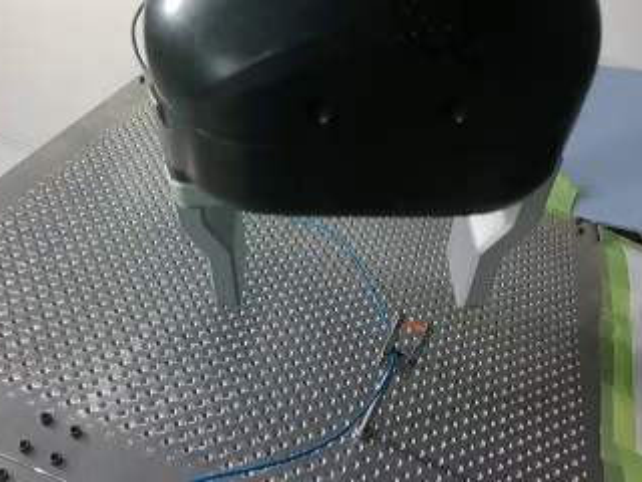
- Which of the point at [566, 382] and the point at [195, 374] is at the greater distance from the camera?
= point at [566, 382]
- Would you say the point at [416, 306] or the point at [23, 372] is farther from the camera?
= point at [416, 306]
- quick q: the point at [173, 360] farther from cam than the point at [638, 380]?
= No.
- Does the point at [45, 223] fall at a range of less than 50 cm from the camera?
= No.
- Calculate the distance from the point at [638, 380] to the point at [23, 372]. (Unit: centimeters) Just the number.
= 70.5
- What is the true 3D distance from the point at [195, 374] to the point at [566, 382], in centimeters? Just the number.
= 43.5
- How far is the point at [173, 360] away from the point at [45, 223], in centimeters? Just the number.
= 25.7
